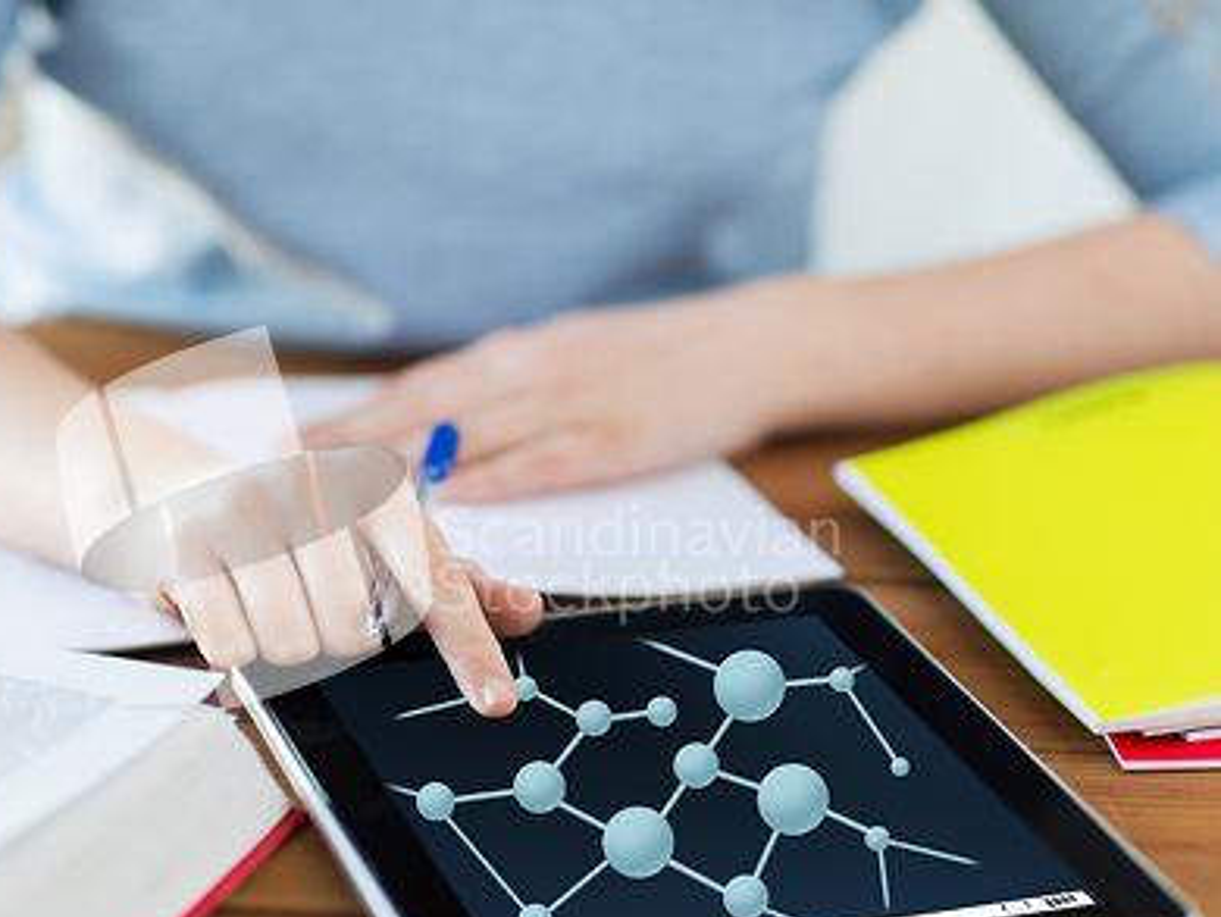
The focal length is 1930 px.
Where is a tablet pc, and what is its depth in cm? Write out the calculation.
Location: (705, 821)
Edge pixels: (283, 765), (1194, 915)
Apparent size = √((1194 − 283)² + (915 − 765)²) = 923 px
Physical size ≈ 19.8 cm
Distance = focal length × physical size ÷ apparent size = 1930 × 19.8 ÷ 923 = 41.4 cm
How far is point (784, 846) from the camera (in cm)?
41.0
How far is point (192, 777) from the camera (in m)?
0.407
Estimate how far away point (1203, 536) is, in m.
0.500
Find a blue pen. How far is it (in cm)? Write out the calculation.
Location: (427, 499)
Edge pixels: (370, 633), (452, 424)
Apparent size = √((452 − 370)² + (633 − 424)²) = 225 px
Physical size ≈ 6.4 cm
Distance = focal length × physical size ÷ apparent size = 1930 × 6.4 ÷ 225 = 54.9 cm
